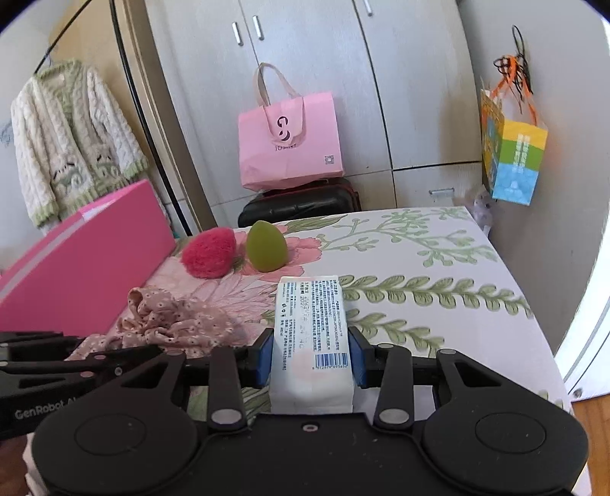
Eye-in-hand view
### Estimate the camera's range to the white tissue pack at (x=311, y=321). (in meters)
0.138 m

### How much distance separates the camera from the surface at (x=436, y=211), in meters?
0.294 m

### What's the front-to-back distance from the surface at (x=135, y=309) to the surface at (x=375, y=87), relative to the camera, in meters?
0.573 m

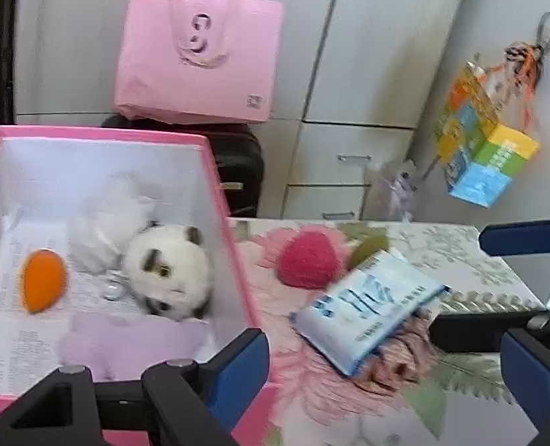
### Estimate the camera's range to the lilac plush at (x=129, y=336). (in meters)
0.343 m

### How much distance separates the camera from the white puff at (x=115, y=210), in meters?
0.407 m

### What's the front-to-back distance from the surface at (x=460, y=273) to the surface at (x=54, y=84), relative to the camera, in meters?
0.432 m

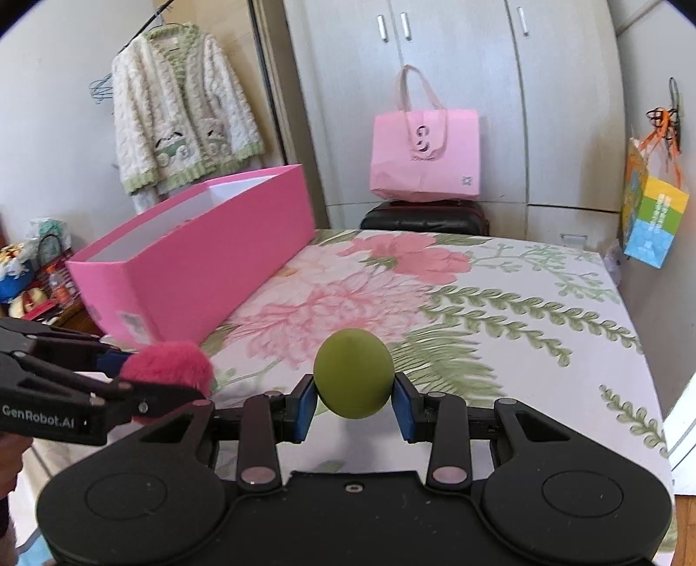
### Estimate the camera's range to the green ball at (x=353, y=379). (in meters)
0.124 m

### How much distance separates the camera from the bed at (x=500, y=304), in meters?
0.268 m

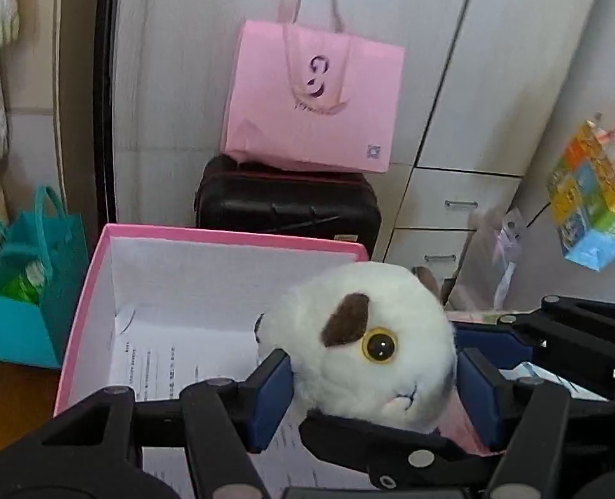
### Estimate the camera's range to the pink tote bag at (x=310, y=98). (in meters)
0.842 m

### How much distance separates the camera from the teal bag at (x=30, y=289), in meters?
0.841 m

